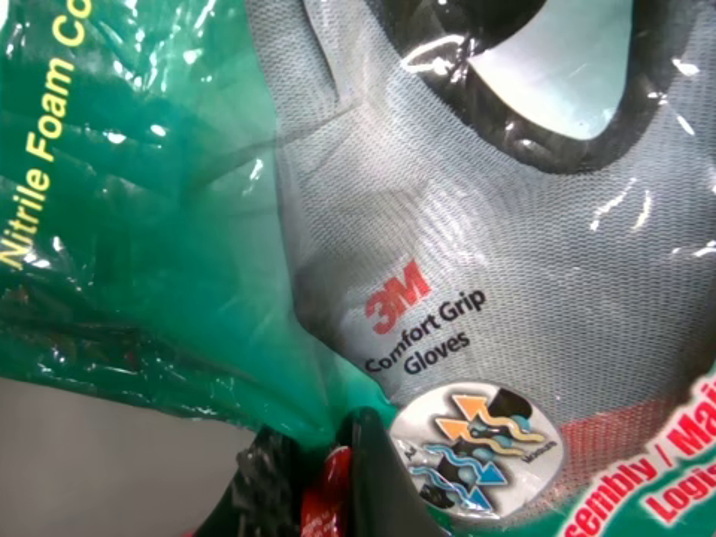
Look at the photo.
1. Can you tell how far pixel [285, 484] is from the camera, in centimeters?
About 7.2 centimetres.
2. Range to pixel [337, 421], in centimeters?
About 8.6 centimetres.
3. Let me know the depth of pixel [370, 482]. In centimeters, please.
About 6.7 centimetres.
